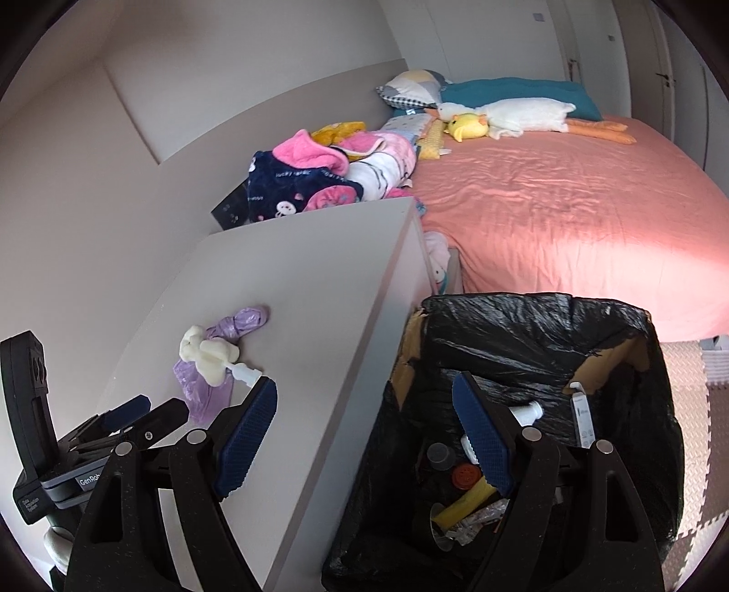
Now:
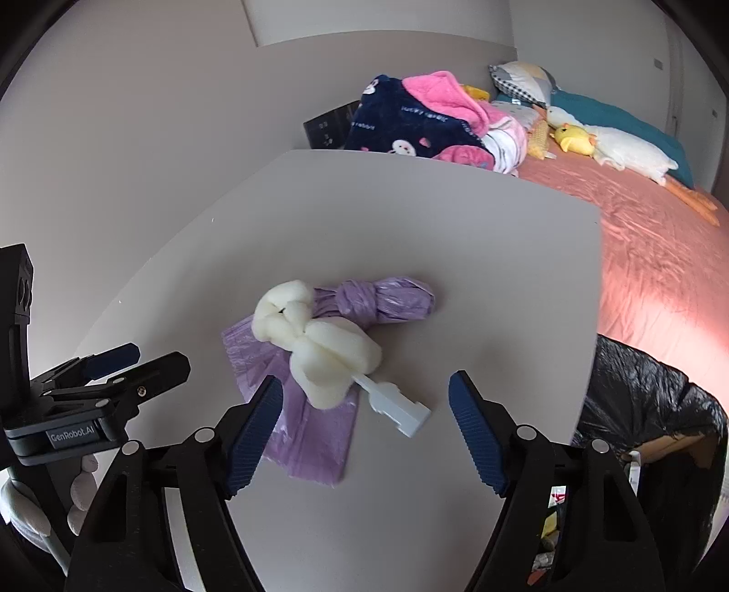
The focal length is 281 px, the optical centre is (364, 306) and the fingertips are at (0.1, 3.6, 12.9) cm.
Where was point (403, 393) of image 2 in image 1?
[247, 366]
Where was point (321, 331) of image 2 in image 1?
[203, 345]
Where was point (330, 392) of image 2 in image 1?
[215, 375]
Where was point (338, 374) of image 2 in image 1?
[216, 364]
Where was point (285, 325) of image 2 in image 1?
[189, 348]
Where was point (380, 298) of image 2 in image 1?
[235, 322]
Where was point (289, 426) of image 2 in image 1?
[201, 398]
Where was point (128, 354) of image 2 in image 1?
[139, 403]
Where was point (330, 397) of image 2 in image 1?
[217, 378]
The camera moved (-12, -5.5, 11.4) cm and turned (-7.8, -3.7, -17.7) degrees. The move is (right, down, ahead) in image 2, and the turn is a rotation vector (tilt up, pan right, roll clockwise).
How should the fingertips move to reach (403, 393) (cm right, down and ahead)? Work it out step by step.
Match in image 1: (247, 366)
Lens distortion: too large to triangulate
Depth ~ 14.7 cm
Right of the camera ~ 2.1 cm
Down from the camera ~ 4.8 cm
Offset = (right, down, depth) - fingertips = (2.1, 4.8, 14.7) - (0.1, 3.6, 12.9) = (2.0, 1.2, 1.8) cm
Between the fingers? maybe
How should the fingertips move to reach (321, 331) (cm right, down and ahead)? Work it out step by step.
Match in image 1: (203, 345)
Lens distortion: too large to triangulate
Depth ~ 13.7 cm
Right of the camera = (x - centre x) * depth / focal length = (321 - 364) * 13.7 / 281 = -2.1 cm
Down from the camera = (y - centre y) * depth / focal length = (331 - 306) * 13.7 / 281 = 1.2 cm
Offset = (right, down, depth) - fingertips = (-2.1, 1.2, 13.7) - (0.1, 3.6, 12.9) = (-2.2, -2.4, 0.8) cm
Between the fingers? no
